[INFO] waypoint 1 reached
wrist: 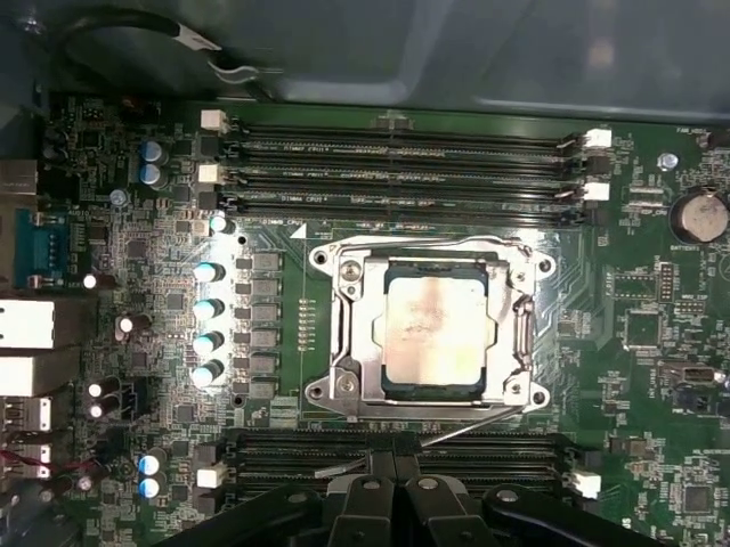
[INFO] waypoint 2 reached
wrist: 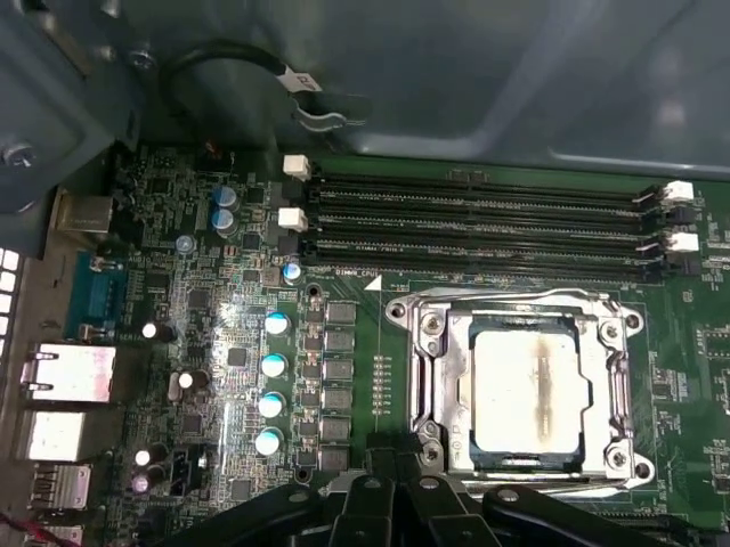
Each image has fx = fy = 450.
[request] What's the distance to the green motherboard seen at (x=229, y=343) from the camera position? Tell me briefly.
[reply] Depth: 0.170 metres.
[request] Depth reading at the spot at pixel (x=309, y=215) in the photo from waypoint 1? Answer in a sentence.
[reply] That's 0.187 metres.
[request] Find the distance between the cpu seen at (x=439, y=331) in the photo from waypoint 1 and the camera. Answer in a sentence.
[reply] The cpu seen at (x=439, y=331) in the photo from waypoint 1 sits about 0.183 metres away.
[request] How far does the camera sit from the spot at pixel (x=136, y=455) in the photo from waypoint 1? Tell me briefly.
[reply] Somewhere near 0.187 metres.
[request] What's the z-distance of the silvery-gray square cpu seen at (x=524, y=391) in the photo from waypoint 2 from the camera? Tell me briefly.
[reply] 0.165 metres or so.
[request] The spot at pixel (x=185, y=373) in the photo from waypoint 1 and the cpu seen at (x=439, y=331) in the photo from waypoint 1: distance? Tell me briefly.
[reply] About 0.107 metres.
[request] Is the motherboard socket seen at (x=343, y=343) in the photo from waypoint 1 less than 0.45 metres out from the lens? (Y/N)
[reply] Y
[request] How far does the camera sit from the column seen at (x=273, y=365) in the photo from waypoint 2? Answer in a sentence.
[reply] Its depth is about 0.161 metres.
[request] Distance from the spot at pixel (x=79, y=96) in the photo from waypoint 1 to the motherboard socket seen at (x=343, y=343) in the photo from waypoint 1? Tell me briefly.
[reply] Estimated: 0.149 metres.
